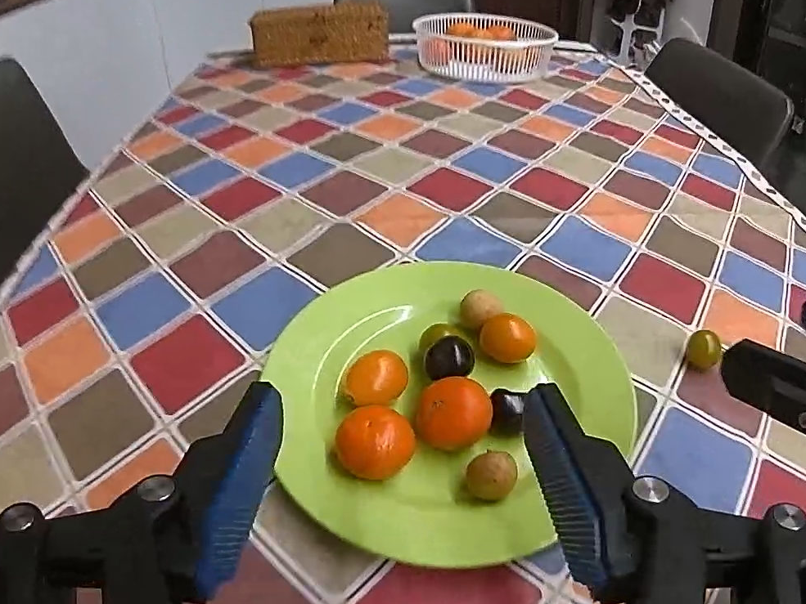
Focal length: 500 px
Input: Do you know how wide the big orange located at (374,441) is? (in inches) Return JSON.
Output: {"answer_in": 1.5}
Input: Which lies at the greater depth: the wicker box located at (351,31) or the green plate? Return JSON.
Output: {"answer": "wicker box"}
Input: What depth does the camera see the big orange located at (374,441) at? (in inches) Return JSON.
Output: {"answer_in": 9.2}
